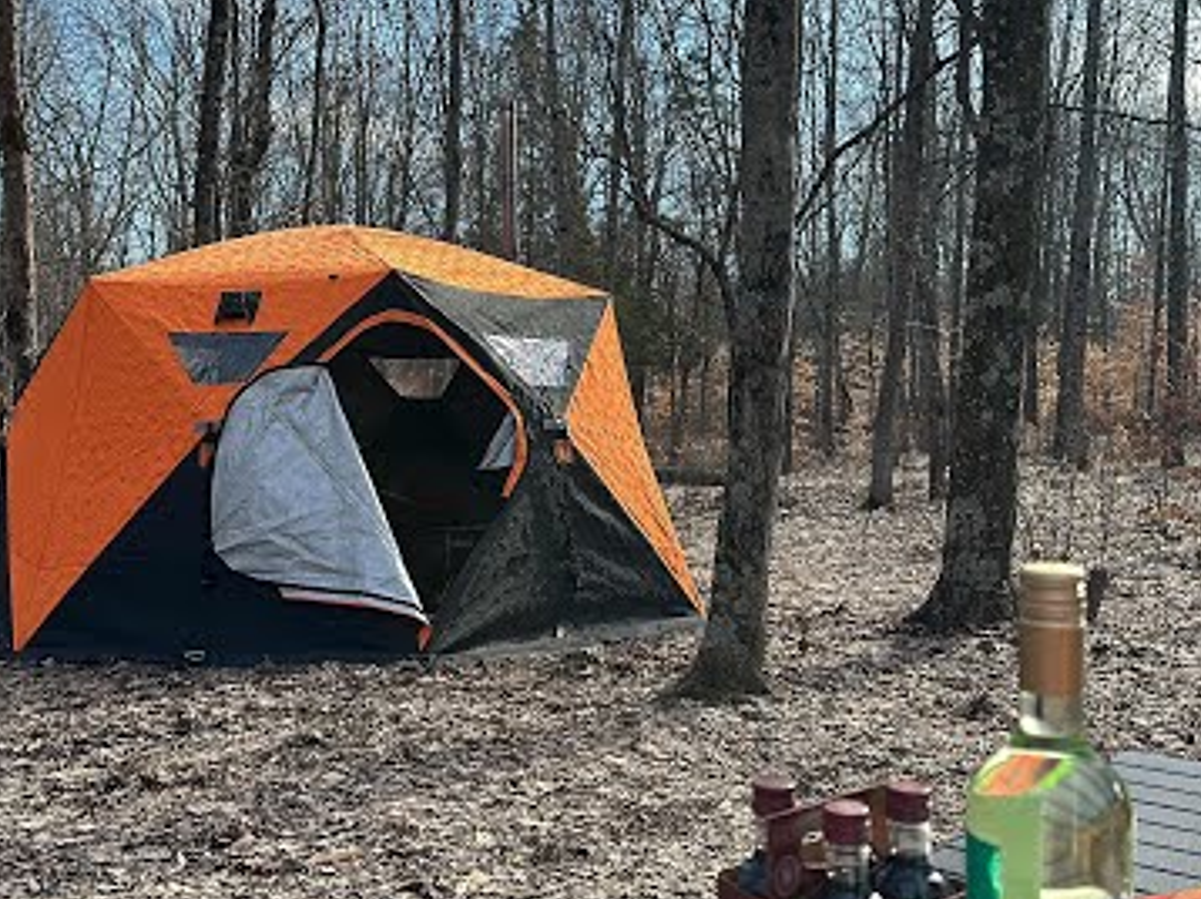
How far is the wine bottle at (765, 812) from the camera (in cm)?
134.2
